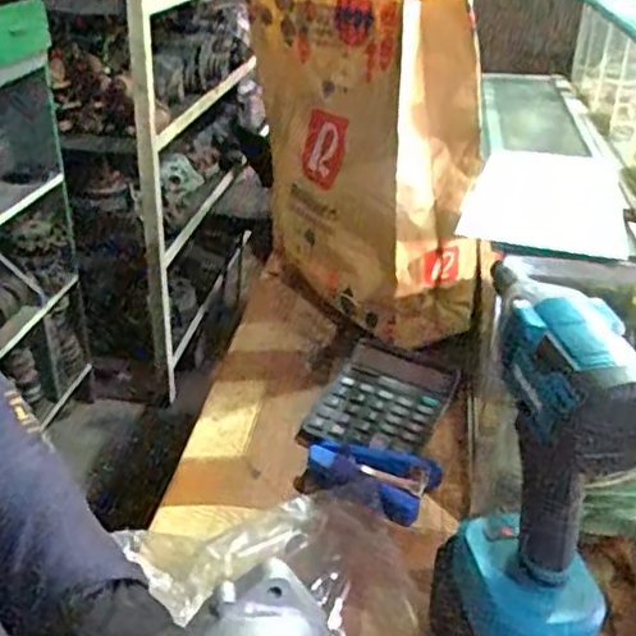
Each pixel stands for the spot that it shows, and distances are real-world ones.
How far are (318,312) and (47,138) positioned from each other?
1232 millimetres

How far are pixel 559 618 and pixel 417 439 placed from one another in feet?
1.065

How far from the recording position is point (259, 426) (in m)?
0.783

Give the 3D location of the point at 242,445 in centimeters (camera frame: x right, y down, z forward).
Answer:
(-7.5, 12.7, 76.1)

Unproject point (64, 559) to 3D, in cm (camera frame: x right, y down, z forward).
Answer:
(-11.7, 11.2, 35.7)

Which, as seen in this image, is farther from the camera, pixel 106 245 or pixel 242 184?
pixel 242 184

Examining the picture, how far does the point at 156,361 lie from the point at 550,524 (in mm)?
1914

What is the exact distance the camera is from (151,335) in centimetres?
222.2

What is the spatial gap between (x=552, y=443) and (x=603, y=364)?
5.8cm

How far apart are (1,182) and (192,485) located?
1513 mm

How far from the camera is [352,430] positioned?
0.756m

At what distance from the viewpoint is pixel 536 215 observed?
0.786m

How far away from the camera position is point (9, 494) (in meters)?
0.361

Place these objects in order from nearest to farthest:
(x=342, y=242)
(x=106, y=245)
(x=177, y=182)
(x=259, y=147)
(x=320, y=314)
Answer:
(x=342, y=242)
(x=320, y=314)
(x=106, y=245)
(x=177, y=182)
(x=259, y=147)

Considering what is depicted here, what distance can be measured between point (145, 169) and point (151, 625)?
180.2 centimetres

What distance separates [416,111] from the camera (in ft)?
2.652

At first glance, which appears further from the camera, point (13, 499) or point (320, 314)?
point (320, 314)

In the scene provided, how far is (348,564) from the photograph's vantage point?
58.3cm

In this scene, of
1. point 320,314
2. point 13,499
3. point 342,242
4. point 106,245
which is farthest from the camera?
point 106,245

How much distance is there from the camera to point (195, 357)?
2.524 metres

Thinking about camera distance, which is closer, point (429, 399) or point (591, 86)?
point (429, 399)

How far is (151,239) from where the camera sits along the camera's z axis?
6.882 feet

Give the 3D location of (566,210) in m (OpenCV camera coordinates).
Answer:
(0.250, -0.108, 0.754)
